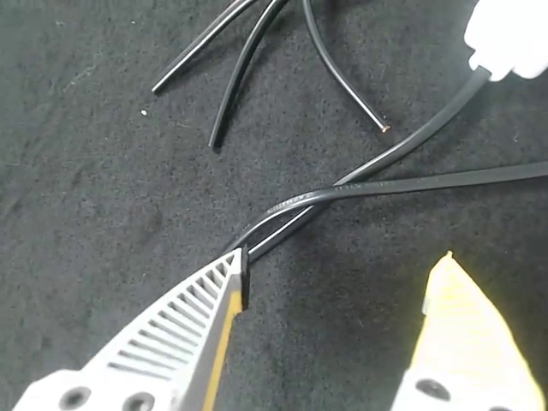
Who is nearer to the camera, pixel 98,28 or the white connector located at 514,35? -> It looks like the white connector located at 514,35 is nearer.
